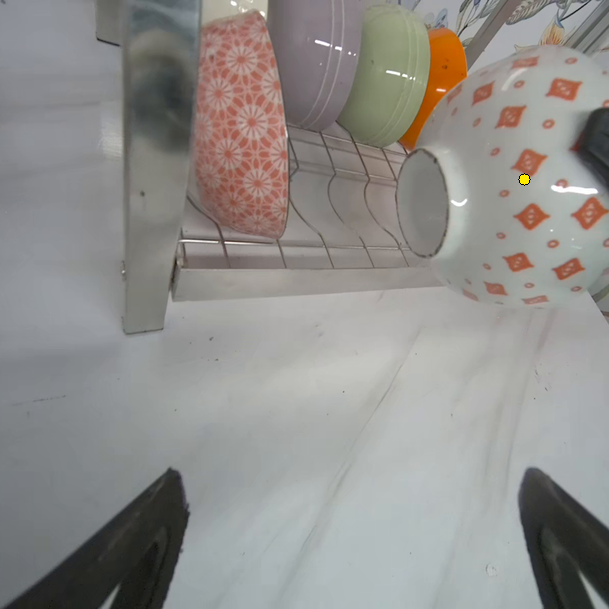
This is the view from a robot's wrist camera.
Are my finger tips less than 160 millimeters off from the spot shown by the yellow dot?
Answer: yep
